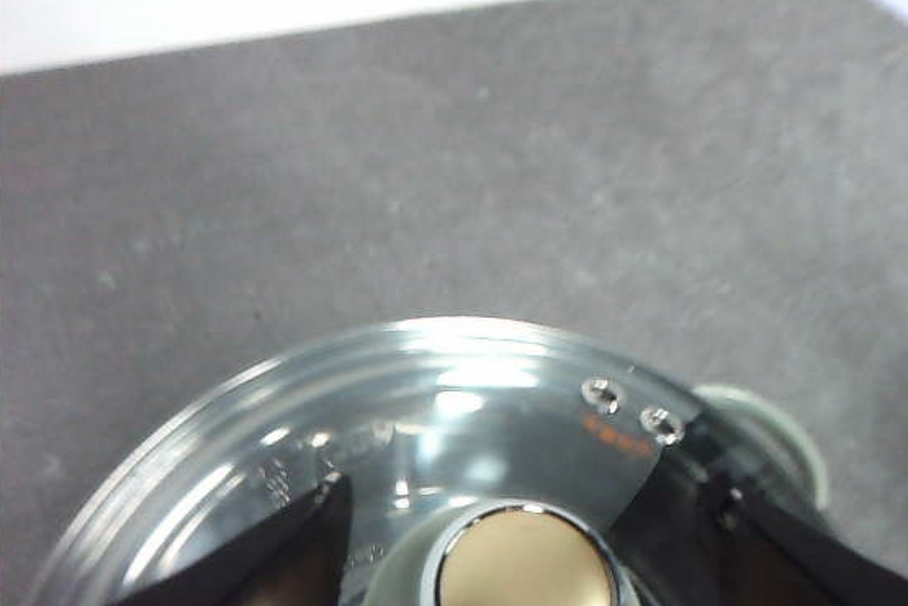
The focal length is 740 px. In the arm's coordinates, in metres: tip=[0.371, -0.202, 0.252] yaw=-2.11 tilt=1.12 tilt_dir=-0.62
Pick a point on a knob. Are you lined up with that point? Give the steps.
Knob: at (524, 598)
Spot straight below the gripper: (497, 593)
Offset right in the picture ≈ 0.006 m
Offset up in the picture ≈ 0.000 m
Picture right, in the arm's axes = (cos(yaw), sin(yaw)) = (cos(-2.11), sin(-2.11)) = (-0.513, -0.858)
Picture up, in the arm's axes = (-sin(yaw), cos(yaw)) = (0.858, -0.513)
Move = offset right · picture right + offset up · picture up = 0.006 · (-0.513, -0.858) + 0.000 · (0.858, -0.513) = (-0.003, -0.005) m
New position = tip + move = (0.371, -0.202) + (-0.003, -0.005) = (0.368, -0.207) m
Distance to move = √((-0.003)² + (-0.005)²) = 0.006 m
Lined up (within 0.02 m)? 0.006 < 0.02, so yes
